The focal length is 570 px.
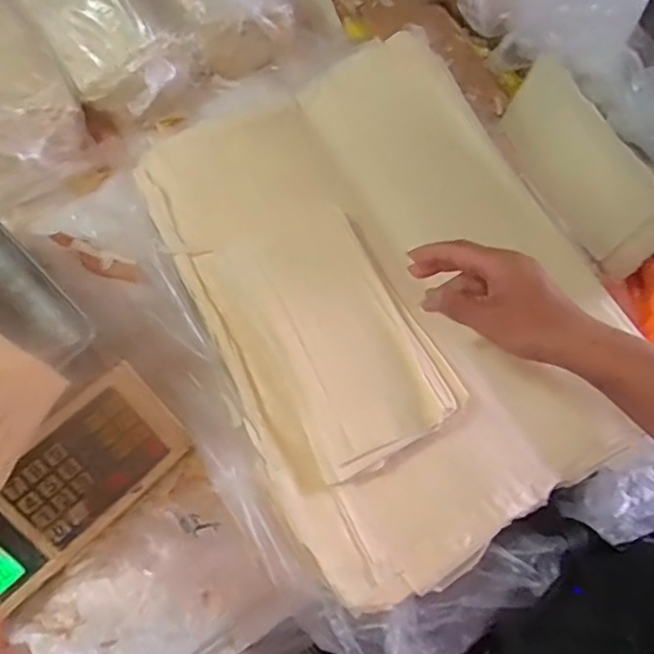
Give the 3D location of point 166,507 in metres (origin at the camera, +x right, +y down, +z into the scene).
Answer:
(-0.131, 0.145, 0.482)

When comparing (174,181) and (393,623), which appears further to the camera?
(174,181)

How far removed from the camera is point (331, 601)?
456 mm

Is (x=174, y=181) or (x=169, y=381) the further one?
(x=174, y=181)

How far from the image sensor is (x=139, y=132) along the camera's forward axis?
27.04 inches

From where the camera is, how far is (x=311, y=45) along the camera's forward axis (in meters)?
0.740

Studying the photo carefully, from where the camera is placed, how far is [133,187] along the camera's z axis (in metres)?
0.621

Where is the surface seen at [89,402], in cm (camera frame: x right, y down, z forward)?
(-18.9, 5.8, 46.1)

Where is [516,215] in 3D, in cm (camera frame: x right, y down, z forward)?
(20.5, -12.3, 60.8)

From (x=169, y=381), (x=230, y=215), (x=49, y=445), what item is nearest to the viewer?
(x=49, y=445)

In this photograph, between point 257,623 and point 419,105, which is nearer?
point 257,623

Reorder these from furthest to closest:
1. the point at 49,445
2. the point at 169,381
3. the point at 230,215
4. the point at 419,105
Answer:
the point at 419,105
the point at 230,215
the point at 169,381
the point at 49,445

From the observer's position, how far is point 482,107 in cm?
73.3

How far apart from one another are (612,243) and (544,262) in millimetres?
79

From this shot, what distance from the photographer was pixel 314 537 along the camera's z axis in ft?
1.516

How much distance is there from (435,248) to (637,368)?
0.512ft

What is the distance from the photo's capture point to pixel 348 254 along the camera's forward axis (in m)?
0.550

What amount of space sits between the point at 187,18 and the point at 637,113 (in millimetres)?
521

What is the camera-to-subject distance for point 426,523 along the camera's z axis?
0.471 meters

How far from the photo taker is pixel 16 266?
479 mm

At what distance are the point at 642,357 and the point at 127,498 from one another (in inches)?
15.69

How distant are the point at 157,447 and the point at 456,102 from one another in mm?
481

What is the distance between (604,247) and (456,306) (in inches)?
11.71
